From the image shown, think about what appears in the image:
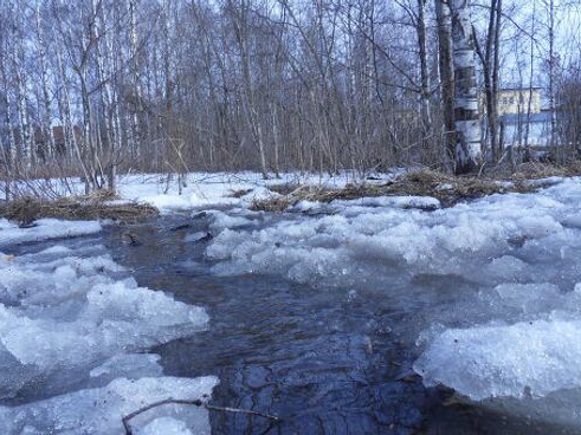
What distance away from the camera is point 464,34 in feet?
18.8

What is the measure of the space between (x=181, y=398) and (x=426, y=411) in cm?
57

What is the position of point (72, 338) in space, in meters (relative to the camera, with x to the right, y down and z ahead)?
(-0.69, 0.38, 1.51)

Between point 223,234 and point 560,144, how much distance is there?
781cm

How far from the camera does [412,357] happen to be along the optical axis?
137 centimetres

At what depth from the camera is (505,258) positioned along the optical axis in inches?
84.8

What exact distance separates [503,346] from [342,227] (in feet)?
6.90

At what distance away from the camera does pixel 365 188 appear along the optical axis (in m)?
5.38

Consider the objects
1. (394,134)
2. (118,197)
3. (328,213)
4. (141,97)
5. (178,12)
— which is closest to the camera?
(328,213)

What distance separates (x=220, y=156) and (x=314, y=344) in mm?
10049

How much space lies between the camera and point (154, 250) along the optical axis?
3.33 metres

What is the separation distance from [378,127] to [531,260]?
6.01 metres

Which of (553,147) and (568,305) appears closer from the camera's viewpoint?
(568,305)

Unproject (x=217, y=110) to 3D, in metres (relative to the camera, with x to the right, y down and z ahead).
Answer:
(-2.03, -2.96, 13.28)

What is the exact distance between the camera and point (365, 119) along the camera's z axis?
781 centimetres

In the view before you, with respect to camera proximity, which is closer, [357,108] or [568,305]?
[568,305]

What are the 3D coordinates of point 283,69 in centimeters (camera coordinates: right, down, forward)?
(-16, -328, 1066)

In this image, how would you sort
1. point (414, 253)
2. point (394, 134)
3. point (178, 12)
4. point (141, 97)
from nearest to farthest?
point (414, 253) → point (141, 97) → point (394, 134) → point (178, 12)

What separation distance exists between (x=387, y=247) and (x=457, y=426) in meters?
1.48

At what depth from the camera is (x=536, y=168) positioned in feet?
22.1

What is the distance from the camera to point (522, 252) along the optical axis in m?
2.40

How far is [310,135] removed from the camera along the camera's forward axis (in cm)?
847

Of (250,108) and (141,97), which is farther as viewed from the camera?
(250,108)
